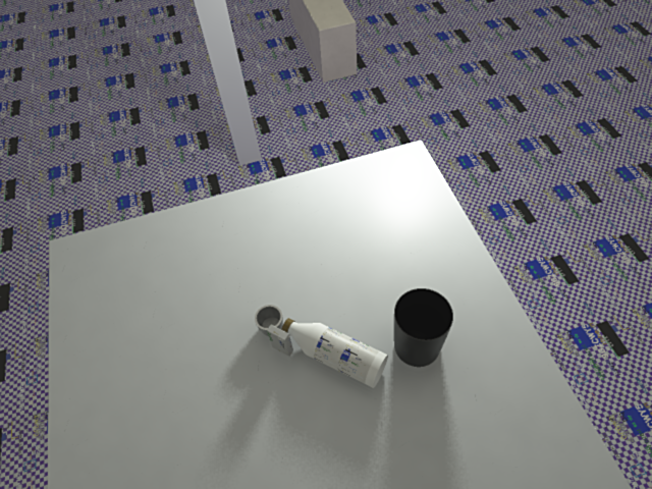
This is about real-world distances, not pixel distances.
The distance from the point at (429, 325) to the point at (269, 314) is 30 centimetres.
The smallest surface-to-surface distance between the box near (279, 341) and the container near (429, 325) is 18 centimetres.
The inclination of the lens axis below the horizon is 55 deg.
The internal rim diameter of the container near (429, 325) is 9 centimetres.
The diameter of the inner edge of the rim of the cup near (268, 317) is 5 centimetres.
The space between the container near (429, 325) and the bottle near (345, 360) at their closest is 2 centimetres.
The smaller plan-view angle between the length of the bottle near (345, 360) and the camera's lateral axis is 29 deg.
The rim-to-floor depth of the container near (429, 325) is 12 centimetres.
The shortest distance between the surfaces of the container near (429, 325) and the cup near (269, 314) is 21 centimetres.
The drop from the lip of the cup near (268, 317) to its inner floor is 4 centimetres.
